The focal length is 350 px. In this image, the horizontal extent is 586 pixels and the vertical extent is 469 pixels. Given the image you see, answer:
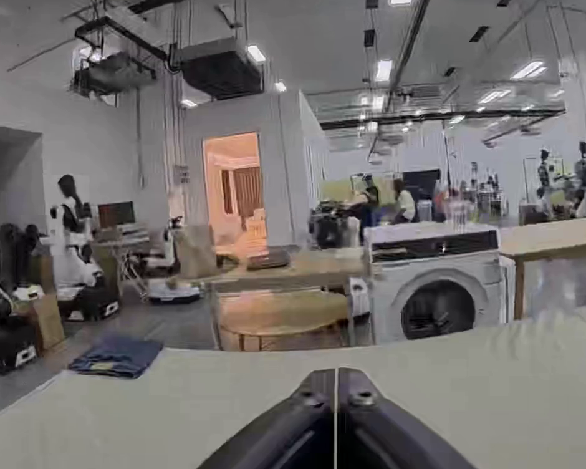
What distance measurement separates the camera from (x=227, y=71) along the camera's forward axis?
17.338ft

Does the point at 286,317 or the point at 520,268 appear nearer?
the point at 520,268

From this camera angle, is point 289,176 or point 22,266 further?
point 289,176

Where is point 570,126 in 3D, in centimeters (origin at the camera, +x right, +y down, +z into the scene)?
(516.4, -198.1, 505.8)

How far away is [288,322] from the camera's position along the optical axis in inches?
71.93

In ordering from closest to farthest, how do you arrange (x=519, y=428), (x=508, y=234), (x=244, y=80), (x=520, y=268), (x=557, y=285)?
1. (x=519, y=428)
2. (x=520, y=268)
3. (x=508, y=234)
4. (x=557, y=285)
5. (x=244, y=80)

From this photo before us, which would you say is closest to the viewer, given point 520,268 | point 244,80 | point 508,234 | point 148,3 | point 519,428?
point 519,428

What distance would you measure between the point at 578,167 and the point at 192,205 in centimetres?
677.7

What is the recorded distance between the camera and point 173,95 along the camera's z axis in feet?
20.172

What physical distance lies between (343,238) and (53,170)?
4225 millimetres

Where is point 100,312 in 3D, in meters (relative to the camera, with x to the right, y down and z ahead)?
(-2.021, 0.822, 3.356)

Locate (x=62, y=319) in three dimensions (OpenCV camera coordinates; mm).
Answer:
(-2502, 930, 3300)

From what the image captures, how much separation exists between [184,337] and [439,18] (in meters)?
8.501

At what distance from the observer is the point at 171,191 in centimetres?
615.3

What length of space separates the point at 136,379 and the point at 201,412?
297 mm

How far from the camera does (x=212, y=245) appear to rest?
1765 millimetres

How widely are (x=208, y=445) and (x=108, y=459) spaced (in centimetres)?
21.8

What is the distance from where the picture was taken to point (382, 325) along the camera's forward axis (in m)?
1.506

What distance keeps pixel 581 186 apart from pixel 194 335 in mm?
5522

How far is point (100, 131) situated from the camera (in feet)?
17.324

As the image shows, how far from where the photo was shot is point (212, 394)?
34.47 inches

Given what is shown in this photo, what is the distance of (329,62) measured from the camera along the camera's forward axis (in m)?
8.484

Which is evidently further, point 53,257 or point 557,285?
point 53,257
